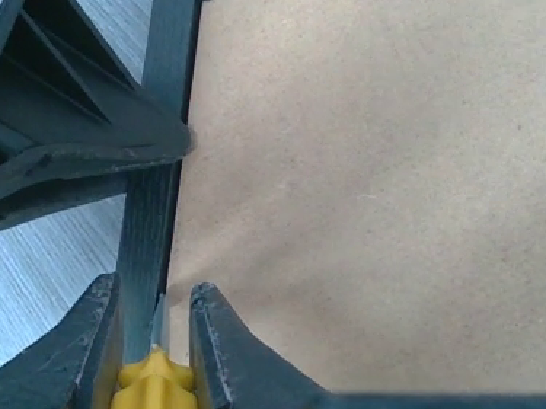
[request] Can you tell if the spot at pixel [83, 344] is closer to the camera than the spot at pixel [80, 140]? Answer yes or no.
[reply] yes
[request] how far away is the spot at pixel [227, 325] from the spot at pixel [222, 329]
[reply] 3 mm
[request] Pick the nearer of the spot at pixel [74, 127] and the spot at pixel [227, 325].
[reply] the spot at pixel [227, 325]
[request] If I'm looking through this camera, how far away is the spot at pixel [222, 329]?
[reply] 106 mm
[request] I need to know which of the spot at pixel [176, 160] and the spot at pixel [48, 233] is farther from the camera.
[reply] the spot at pixel [48, 233]
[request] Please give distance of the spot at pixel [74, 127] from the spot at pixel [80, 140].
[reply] 5 mm
